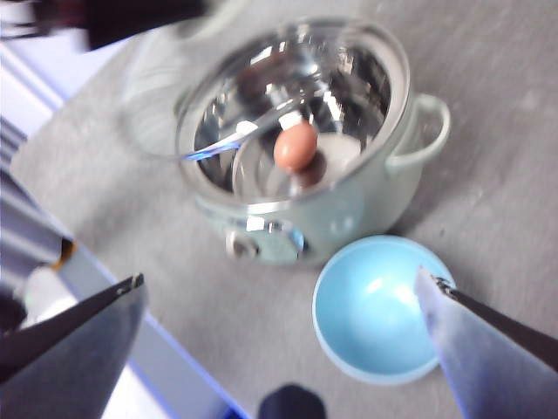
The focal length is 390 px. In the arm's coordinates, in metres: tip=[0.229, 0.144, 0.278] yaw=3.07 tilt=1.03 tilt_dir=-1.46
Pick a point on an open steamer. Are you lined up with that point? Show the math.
Open steamer: at (359, 194)
Spot straight below the gripper: (374, 416)
Offset right in the picture: about 0.019 m (measured parallel to the ground, though from here the point appears left of the landing spot)
Offset up in the picture: about 0.148 m
Picture right, in the arm's axes = (cos(yaw), sin(yaw)) = (cos(3.07), sin(3.07)) = (-0.997, 0.072)
Picture up, in the arm's axes = (-sin(yaw), cos(yaw)) = (-0.072, -0.997)
Move = offset right * picture right + offset up * picture up = 0.019 * (-0.997, 0.072) + 0.148 * (-0.072, -0.997) = (-0.030, -0.146) m
New position = tip + move = (0.229, 0.144) + (-0.030, -0.146) = (0.199, -0.002) m
Distance to move = sqrt((-0.030)^2 + (-0.146)^2) = 0.149 m
Lined up (within 0.02 m)? 0.149 >= 0.02, so no
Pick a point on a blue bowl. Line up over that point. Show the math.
Blue bowl: at (377, 307)
Spot straight below the gripper: (374, 416)
Offset right in the picture: about 0.016 m
Offset up in the picture: about 0.089 m
Picture right, in the arm's axes = (cos(yaw), sin(yaw)) = (cos(3.07), sin(3.07)) = (-0.997, 0.072)
Picture up, in the arm's axes = (-sin(yaw), cos(yaw)) = (-0.072, -0.997)
Move = offset right * picture right + offset up * picture up = 0.016 * (-0.997, 0.072) + 0.089 * (-0.072, -0.997) = (-0.022, -0.088) m
New position = tip + move = (0.229, 0.144) + (-0.022, -0.088) = (0.207, 0.056) m
Distance to move = sqrt((-0.022)^2 + (-0.088)^2) = 0.091 m
Lined up before the move (within 0.02 m)? 0.091 >= 0.02, so no
